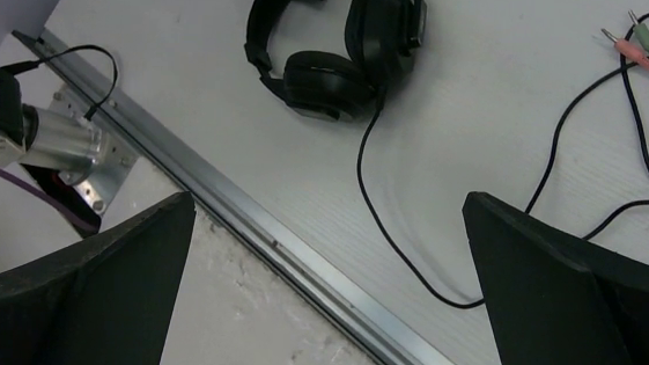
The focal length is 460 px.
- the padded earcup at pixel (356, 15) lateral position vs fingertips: 2 cm right
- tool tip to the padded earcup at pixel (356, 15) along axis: 23 cm
